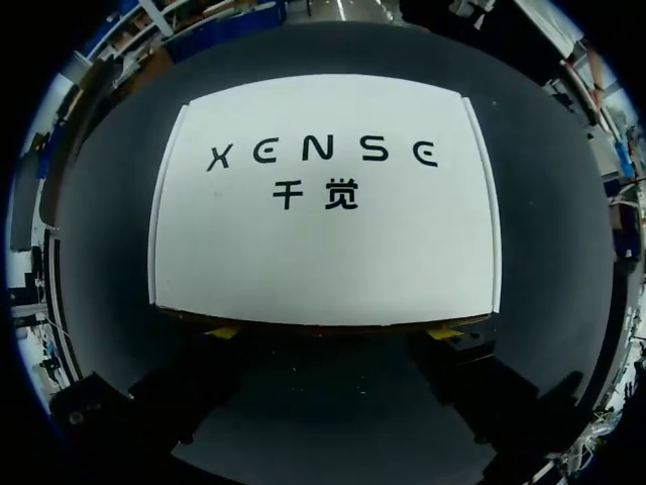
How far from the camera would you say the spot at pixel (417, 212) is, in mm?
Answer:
93 millimetres
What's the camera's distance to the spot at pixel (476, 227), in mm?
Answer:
92 millimetres
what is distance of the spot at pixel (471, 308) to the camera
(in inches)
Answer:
3 inches
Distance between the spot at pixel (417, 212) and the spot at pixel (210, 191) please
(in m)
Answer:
0.10 metres
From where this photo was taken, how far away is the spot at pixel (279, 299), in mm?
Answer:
91 millimetres
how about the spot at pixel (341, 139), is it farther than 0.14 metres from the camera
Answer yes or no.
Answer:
no
